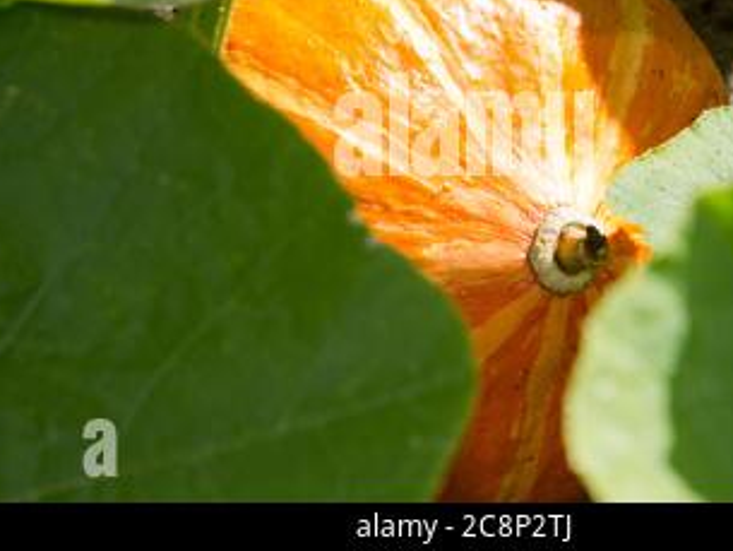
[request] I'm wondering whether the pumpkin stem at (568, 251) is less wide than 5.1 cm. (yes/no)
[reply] yes
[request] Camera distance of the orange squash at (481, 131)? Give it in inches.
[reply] About 37.5 in from the camera.
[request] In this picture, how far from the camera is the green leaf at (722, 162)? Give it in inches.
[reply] 37.2 in or so.
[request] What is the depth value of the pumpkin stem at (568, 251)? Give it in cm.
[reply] Depth: 94.3 cm.
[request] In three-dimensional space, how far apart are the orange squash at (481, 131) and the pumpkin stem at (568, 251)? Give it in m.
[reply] Straight line: 0.046 m.
